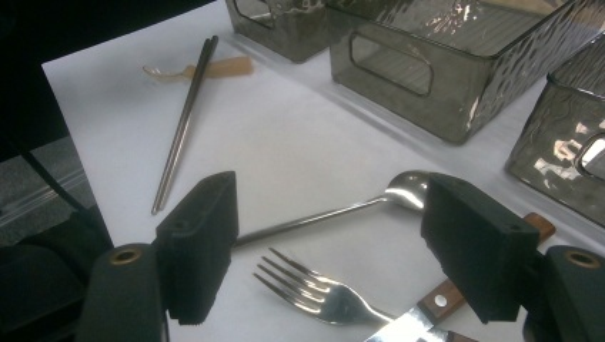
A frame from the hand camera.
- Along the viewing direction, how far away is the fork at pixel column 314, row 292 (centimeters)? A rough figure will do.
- ~18 cm.
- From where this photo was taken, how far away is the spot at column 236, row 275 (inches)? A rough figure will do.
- ~8 in.
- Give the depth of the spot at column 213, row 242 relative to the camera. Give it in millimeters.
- ~77 mm.
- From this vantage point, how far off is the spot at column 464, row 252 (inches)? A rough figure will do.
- ~3 in.
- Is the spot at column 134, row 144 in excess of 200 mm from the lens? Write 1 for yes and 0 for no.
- 1
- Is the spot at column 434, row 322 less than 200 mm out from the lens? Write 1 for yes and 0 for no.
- 1
